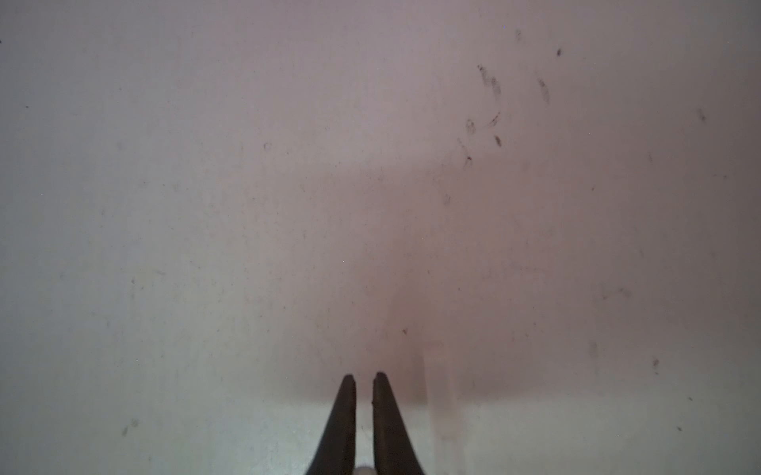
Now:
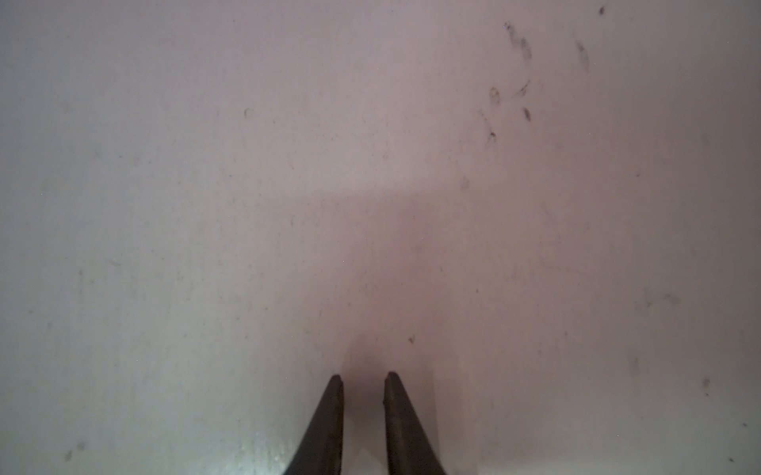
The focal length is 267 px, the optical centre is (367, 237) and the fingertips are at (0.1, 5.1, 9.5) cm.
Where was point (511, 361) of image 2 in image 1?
[488, 347]
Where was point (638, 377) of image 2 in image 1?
[597, 359]
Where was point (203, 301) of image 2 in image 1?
[232, 302]
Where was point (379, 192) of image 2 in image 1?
[375, 208]
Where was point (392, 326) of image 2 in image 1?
[388, 320]
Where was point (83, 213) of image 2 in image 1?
[133, 232]
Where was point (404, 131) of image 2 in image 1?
[395, 157]
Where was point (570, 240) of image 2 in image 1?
[536, 244]
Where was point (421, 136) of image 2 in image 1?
[409, 161]
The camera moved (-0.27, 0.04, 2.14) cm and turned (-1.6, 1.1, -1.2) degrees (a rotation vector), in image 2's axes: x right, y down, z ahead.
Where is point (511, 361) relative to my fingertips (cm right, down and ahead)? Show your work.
In image 1: (488, 347)
Lens distortion: small
Without the rotation = (488, 347) rotated by (1.6, -1.1, 1.2) degrees = (478, 340)
Parallax in x = 478 - 511 = -33 px
Pixels from centre = 478 - 367 = 111 px
Depth = (focal length * move right - pixels from centre * move ahead) / parallax = (267 * (-0.27) - 111 * 2.14) / (-33) = (-72.09 - 237.54) / (-33) = -309.63 / (-33) = 9.4 cm
Right of the camera: about 5.1 cm
Down from the camera: about 4.1 cm
From the fingertips = (right, down, depth) - fingertips = (5.1, 4.1, 9.4) - (0.1, 5.1, 9.5) = (5.0, -1.0, -0.1) cm
Between the fingers? no
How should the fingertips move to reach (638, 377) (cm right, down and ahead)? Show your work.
In image 1: (597, 359)
Lens distortion: small
Without the rotation = (597, 359) rotated by (1.6, -1.1, 1.2) degrees = (583, 353)
Parallax in x = 583 - 638 = -55 px
Pixels from centre = 583 - 367 = 216 px
Depth = (focal length * move right - pixels from centre * move ahead) / parallax = (267 * (-0.27) - 216 * 2.14) / (-55) = (-72.09 - 462.24) / (-55) = -534.33 / (-55) = 9.7 cm
Right of the camera: about 9.9 cm
Down from the camera: about 4.8 cm
From the fingertips = (right, down, depth) - fingertips = (9.9, 4.8, 9.7) - (0.1, 5.1, 9.5) = (9.8, -0.3, 0.2) cm
Between the fingers? no
